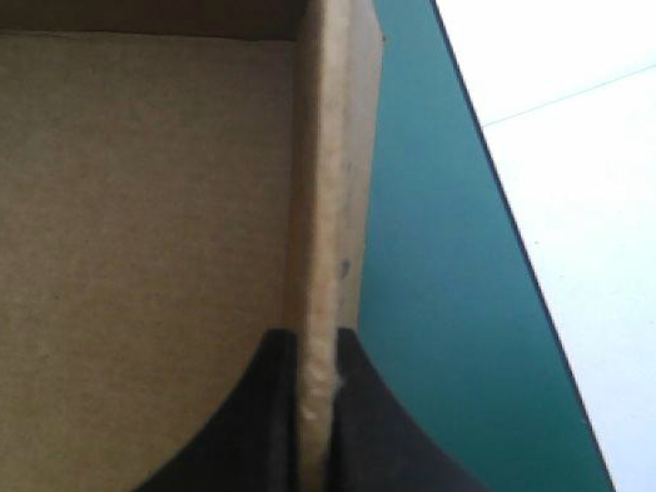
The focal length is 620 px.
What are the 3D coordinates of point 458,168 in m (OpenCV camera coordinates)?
(0.052, -0.031, 0.248)

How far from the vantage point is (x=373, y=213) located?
24.6 centimetres

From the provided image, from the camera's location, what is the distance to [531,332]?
25.3cm

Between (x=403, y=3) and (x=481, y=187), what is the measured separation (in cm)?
8.0

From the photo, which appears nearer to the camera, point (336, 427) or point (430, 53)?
point (336, 427)

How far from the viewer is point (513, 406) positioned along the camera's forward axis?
25.4 centimetres

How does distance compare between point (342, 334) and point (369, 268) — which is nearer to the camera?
point (342, 334)

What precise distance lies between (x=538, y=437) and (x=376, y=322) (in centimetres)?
7.9

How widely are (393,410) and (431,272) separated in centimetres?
16.2

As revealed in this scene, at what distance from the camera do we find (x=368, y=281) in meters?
0.248

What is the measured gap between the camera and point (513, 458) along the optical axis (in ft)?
0.837

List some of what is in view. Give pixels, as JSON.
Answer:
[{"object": "upright side wall", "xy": [336, 190]}, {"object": "box floor", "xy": [93, 254]}]

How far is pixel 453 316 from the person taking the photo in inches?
9.85

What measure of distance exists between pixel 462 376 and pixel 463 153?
0.089 metres

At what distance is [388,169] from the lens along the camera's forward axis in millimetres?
246

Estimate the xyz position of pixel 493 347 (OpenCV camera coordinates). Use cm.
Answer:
(6.6, 4.0, 25.2)

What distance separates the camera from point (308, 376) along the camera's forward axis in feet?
0.309

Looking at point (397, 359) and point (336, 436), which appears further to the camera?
point (397, 359)
